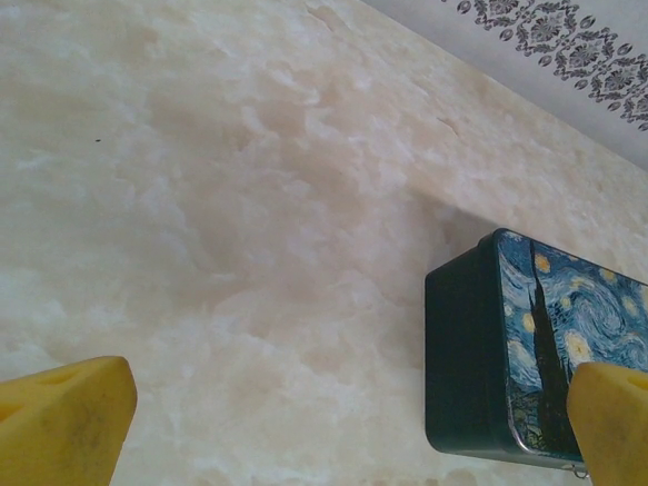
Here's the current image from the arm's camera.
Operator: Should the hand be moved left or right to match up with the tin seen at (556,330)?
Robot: Right.
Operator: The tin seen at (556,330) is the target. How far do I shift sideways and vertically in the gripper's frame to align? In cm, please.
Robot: 12.2 centimeters to the right / 9.9 centimeters down.
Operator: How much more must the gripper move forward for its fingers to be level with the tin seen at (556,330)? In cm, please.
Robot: About 13.6 centimeters.
